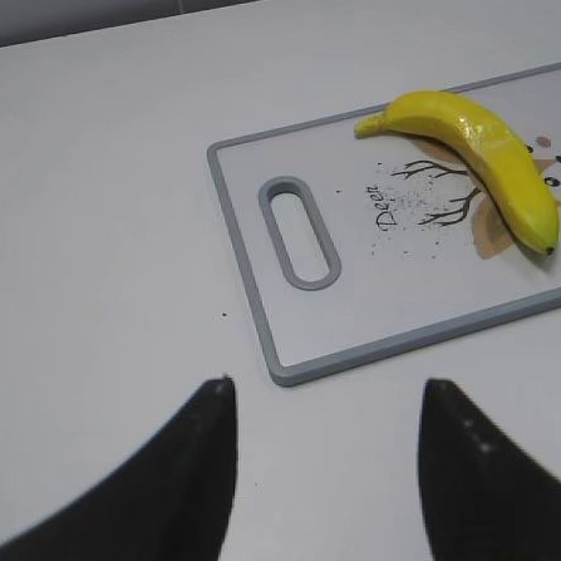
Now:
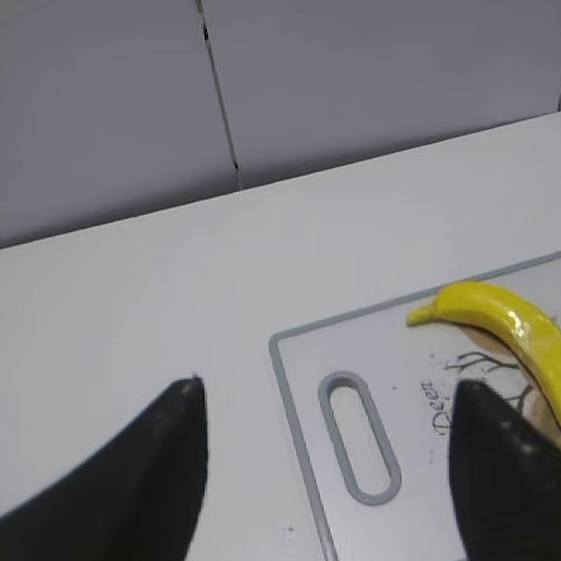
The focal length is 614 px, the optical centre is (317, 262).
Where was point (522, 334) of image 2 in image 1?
[474, 136]
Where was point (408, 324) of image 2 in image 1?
[356, 135]
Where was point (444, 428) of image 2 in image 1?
[388, 225]
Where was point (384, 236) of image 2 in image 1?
[336, 58]
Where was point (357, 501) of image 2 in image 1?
[294, 287]
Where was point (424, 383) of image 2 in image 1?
[370, 187]
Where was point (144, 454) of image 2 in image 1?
on the gripper
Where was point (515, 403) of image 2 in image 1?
[461, 205]
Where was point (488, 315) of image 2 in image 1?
[440, 121]
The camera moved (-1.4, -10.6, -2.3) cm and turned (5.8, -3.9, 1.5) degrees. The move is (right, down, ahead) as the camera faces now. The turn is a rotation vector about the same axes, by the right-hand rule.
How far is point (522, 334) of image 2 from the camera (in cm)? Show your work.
Same point in image 1: (474, 136)
Lens distortion: small
With the camera's turn undone = (474, 136) rotated by (-5.8, 3.9, -1.5) degrees = (514, 193)
Shift in y = 193 − 334 = -141 px
Pixels from centre = 193 − 262 = -69 px
Depth = (focal length × move down − pixels from centre × move ahead) ÷ shift = (614 × (-10.6) − (-69) × (-2.3)) ÷ (-141) = (-6508.4 − 158.7) ÷ (-141) = -6667.1 ÷ (-141) = 47.3 cm
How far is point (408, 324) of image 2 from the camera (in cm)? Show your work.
Same point in image 1: (356, 135)
Lens distortion: small
With the camera's turn undone = (356, 135) rotated by (-5.8, 3.9, -1.5) degrees = (395, 197)
Shift in y = 197 − 324 = -127 px
Pixels from centre = 197 − 262 = -65 px
Depth = (focal length × move down − pixels from centre × move ahead) ÷ shift = (614 × (-10.6) − (-65) × (-2.3)) ÷ (-127) = (-6508.4 − 149.5) ÷ (-127) = -6657.9 ÷ (-127) = 52.4 cm
